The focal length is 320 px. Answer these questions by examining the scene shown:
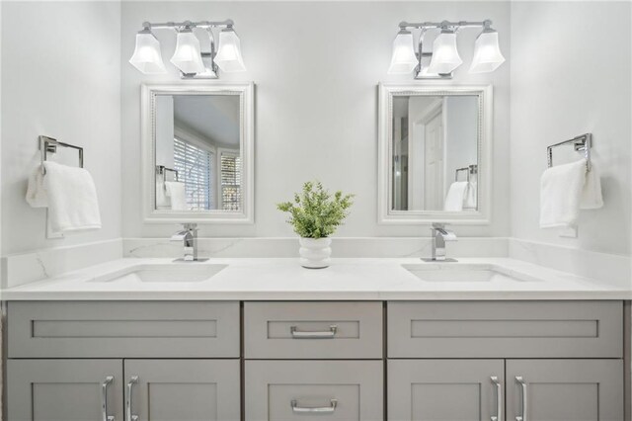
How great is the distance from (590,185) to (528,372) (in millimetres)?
644

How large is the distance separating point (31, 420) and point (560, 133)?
6.98 feet

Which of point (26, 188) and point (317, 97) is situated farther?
point (317, 97)

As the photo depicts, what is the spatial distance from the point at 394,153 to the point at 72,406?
1.57m

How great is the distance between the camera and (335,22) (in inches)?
62.7

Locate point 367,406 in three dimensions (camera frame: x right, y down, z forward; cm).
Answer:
(16, 61, 100)

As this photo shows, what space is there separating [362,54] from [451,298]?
4.01ft

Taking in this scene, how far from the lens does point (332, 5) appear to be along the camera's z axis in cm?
159

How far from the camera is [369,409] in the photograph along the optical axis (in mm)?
1003

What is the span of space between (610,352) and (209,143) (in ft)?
5.71

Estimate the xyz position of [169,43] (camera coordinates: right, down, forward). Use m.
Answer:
(-0.74, -0.84, 1.61)

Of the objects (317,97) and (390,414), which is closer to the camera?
(390,414)

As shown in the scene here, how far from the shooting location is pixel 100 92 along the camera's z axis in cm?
146

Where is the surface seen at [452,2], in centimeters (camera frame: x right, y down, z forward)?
(68, -103, 159)

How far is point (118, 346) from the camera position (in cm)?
100

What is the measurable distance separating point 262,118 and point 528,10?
133 cm

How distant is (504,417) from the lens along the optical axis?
100 centimetres

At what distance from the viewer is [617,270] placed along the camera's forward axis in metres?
1.02

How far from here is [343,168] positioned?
1606 millimetres

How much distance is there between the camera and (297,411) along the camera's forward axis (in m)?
1.01

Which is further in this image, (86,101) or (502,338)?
(86,101)
